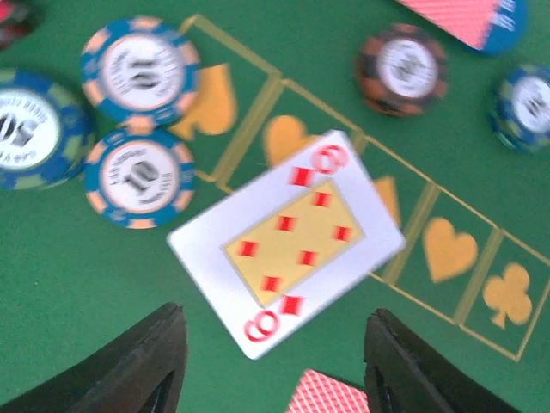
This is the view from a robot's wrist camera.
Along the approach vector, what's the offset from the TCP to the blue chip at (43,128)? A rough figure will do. Approximately 4 cm.
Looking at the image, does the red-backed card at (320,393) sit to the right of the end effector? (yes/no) yes
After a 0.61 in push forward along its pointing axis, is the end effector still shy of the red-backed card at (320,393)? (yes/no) yes
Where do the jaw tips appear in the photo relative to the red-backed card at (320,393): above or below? In the photo, the jaw tips are above the red-backed card at (320,393).
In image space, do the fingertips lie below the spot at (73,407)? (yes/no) No.
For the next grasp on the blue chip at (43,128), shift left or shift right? Pretty sure it's left.
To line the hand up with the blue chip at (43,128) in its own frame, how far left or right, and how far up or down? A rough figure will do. It's 8 cm to the left and 5 cm up in the gripper's frame.
